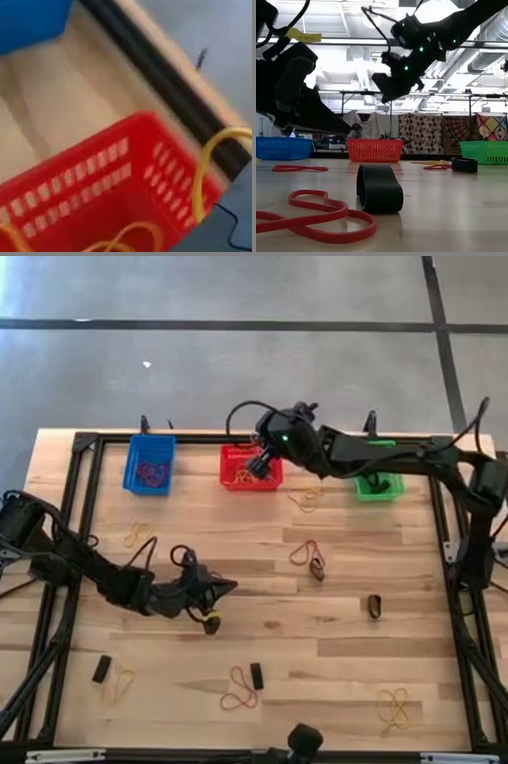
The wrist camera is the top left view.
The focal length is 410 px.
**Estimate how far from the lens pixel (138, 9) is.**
35.7 centimeters

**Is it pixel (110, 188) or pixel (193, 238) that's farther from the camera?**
pixel (110, 188)

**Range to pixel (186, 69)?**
32.4 centimeters

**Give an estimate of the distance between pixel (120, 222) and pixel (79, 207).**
2.7 centimeters

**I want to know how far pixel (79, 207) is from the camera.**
26.8 centimeters

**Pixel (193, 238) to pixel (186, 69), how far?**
27.1 centimeters

